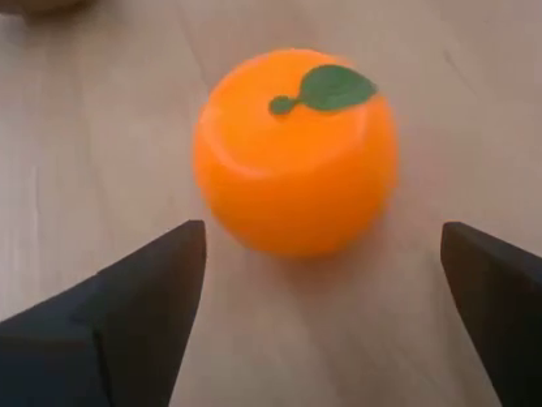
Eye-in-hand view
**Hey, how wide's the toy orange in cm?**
approximately 4.8 cm

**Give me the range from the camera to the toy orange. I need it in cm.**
approximately 9.1 cm

